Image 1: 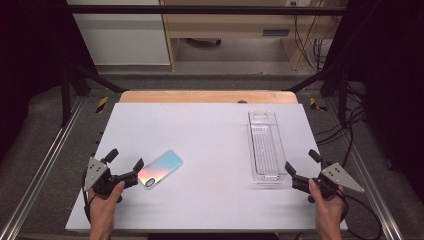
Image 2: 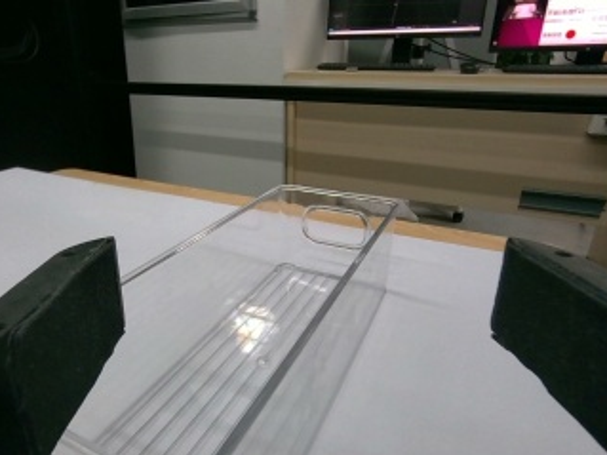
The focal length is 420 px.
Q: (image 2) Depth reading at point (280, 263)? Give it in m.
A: 0.36 m.
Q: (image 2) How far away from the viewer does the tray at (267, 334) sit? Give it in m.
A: 0.27 m.
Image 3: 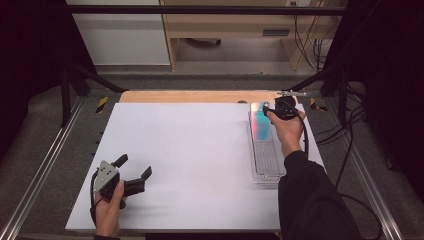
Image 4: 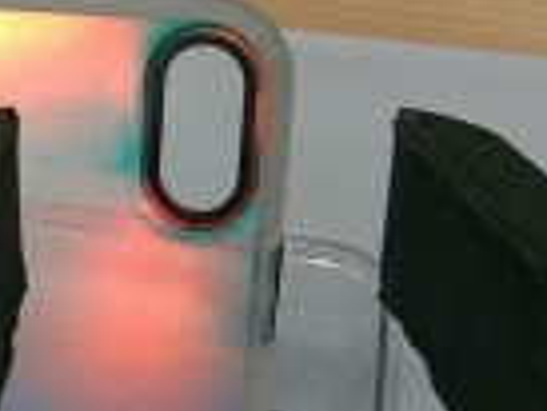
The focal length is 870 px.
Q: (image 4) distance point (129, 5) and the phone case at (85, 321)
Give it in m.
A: 0.04 m.
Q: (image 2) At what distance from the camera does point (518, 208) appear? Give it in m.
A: 1.35 m.
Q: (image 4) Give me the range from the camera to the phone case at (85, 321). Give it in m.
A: 0.12 m.
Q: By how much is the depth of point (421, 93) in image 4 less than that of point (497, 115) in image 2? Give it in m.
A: 1.03 m.
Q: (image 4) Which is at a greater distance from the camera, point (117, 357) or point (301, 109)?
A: Point (301, 109).
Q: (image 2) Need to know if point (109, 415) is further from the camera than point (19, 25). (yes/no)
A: No.
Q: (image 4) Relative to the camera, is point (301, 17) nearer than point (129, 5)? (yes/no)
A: No.
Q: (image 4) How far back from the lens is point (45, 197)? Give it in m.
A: 0.12 m.
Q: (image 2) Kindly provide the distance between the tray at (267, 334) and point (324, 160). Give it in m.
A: 1.32 m.
